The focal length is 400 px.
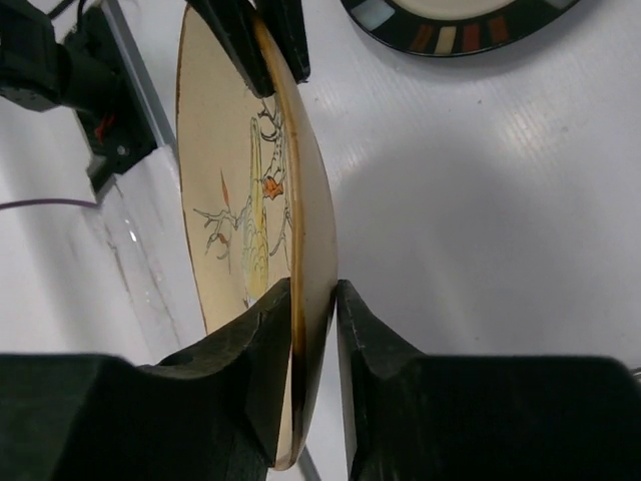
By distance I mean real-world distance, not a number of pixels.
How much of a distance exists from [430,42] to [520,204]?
0.457ft

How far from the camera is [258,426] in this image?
3.29 inches

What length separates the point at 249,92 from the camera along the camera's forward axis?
0.158 meters

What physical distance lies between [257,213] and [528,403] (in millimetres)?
155

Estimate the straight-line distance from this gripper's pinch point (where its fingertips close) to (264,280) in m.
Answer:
0.040

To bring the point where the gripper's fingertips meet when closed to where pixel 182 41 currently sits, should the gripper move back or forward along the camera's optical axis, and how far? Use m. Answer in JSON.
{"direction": "forward", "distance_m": 0.041}

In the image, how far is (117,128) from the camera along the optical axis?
45.8 centimetres

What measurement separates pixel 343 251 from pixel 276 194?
0.673 feet

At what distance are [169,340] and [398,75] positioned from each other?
14.48 inches

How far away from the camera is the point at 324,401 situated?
1.211ft

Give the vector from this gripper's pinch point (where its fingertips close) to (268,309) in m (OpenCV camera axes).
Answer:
(-0.011, 0.001, -0.041)

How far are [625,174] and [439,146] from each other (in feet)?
0.419

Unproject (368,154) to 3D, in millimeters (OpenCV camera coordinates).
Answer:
(34, -72, 340)

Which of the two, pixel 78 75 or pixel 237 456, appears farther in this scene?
pixel 78 75

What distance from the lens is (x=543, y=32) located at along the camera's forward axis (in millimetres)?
281

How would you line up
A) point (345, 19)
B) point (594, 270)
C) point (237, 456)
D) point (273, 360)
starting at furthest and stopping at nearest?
point (345, 19) > point (594, 270) > point (273, 360) > point (237, 456)

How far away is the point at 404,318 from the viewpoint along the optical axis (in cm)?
33.4

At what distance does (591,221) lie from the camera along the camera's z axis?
27.4 cm

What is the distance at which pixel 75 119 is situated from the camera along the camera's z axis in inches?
20.01

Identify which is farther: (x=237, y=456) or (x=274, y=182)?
(x=274, y=182)

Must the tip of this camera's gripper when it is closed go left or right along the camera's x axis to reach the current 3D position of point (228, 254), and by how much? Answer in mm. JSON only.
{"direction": "left", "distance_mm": 54}

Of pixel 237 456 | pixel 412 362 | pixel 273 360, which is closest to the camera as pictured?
pixel 412 362

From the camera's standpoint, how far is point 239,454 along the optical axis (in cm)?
7.2

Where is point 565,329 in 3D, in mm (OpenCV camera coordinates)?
(172, 66, 283)

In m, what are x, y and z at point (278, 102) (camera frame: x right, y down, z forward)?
(-0.014, -0.038, 0.109)

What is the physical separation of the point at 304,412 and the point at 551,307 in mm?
242

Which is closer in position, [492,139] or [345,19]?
[492,139]
